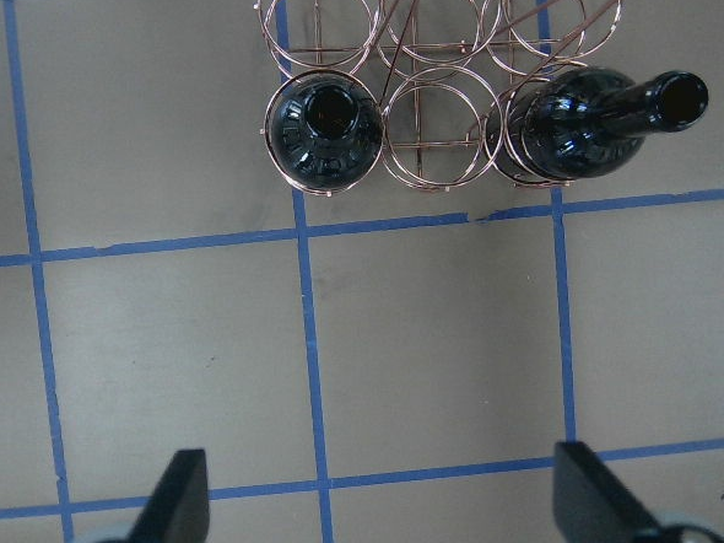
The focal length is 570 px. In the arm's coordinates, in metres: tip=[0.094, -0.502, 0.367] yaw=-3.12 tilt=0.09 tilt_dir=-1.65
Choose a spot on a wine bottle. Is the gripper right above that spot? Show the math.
Wine bottle: at (583, 124)
Where the gripper would land: (345, 308)
Offset right in the image ~ 0.142 m
Offset up in the image ~ 0.131 m
Image right, in the arm's axes = (cos(yaw), sin(yaw)) = (cos(-3.12), sin(-3.12)) = (-1.000, -0.022)
Image up, in the arm's axes = (-sin(yaw), cos(yaw)) = (0.022, -1.000)
Move = offset right * image right + offset up * image up = 0.142 * (-1.000, -0.022) + 0.131 * (0.022, -1.000) = (-0.139, -0.134) m
Target = tip + move = (0.094, -0.502) + (-0.139, -0.134) = (-0.045, -0.636) m
Distance to move = sqrt((-0.139)**2 + (-0.134)**2) = 0.193 m
Lined up (within 0.02 m)? 0.193 >= 0.02, so no
